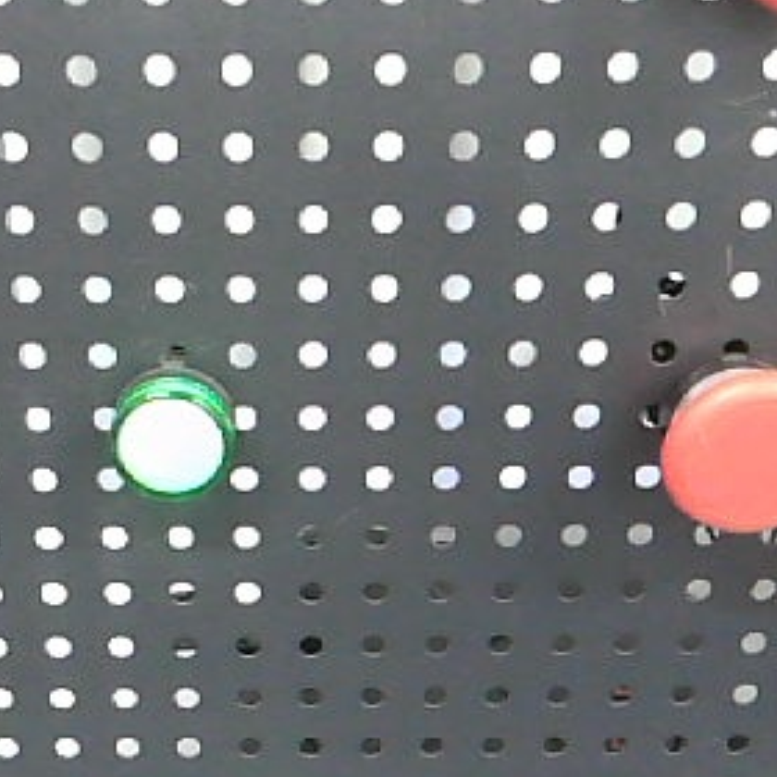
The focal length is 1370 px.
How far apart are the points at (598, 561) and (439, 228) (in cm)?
9.2
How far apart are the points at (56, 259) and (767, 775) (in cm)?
22.8
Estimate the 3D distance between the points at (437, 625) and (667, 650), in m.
0.059
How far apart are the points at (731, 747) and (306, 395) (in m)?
0.151
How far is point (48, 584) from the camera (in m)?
0.333
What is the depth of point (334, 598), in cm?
33.6
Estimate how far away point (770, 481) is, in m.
0.297
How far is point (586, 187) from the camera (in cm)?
29.1
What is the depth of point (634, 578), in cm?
33.2
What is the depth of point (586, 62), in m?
0.280
